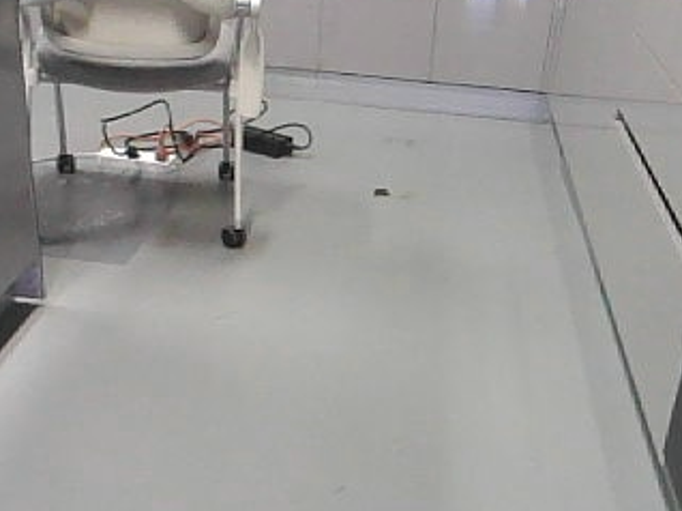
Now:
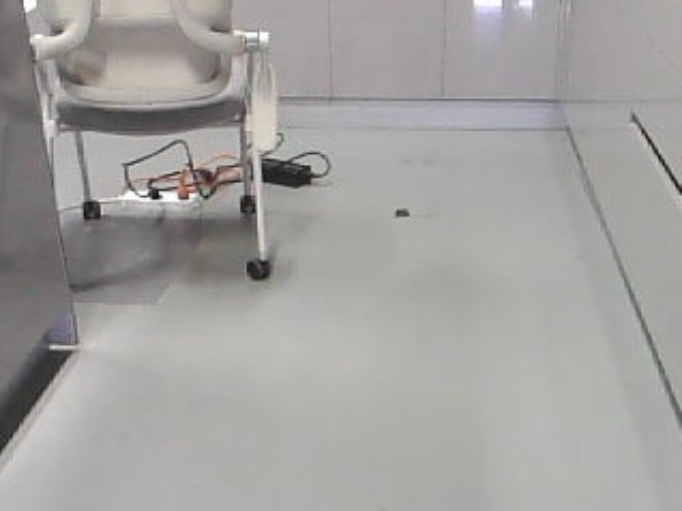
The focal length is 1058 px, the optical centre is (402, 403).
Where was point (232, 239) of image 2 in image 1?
[208, 205]
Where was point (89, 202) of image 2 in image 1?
[64, 156]
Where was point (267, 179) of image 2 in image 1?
[247, 147]
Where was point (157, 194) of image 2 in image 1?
[135, 153]
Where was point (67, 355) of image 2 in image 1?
[32, 309]
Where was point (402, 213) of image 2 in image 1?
[381, 193]
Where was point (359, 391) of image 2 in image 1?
[326, 368]
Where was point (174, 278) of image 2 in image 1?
[147, 239]
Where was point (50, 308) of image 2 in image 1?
[17, 260]
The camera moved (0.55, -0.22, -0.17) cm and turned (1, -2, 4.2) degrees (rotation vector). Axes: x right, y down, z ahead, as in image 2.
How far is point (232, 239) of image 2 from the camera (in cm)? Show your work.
Same point in image 1: (208, 205)
Lens distortion: small
Corrected for the turn = (208, 205) rotated by (-1, 2, -4.2) degrees = (233, 238)
Parallax in x = 233 - 232 = 1 px, too small to triangulate
Estimated depth: about 289.9 cm
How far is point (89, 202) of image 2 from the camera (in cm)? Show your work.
Same point in image 1: (64, 156)
Lens distortion: small
Corrected for the turn = (64, 156) rotated by (-1, 2, -4.2) degrees = (89, 202)
Parallax in x = 89 - 89 = 0 px, too small to triangulate
Estimated depth: about 307.6 cm
